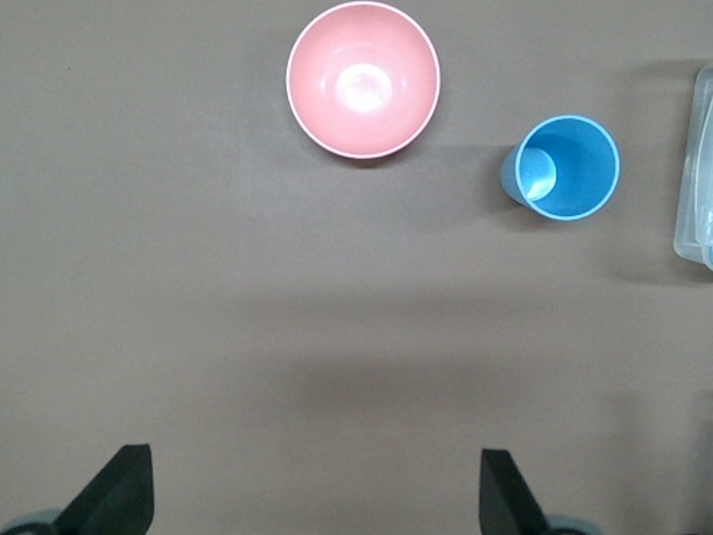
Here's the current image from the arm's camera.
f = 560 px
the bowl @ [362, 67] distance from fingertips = 43.7 cm
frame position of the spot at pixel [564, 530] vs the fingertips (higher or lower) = lower
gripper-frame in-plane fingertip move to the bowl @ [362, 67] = 1.8 cm right, 19.7 cm up
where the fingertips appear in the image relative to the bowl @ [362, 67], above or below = below
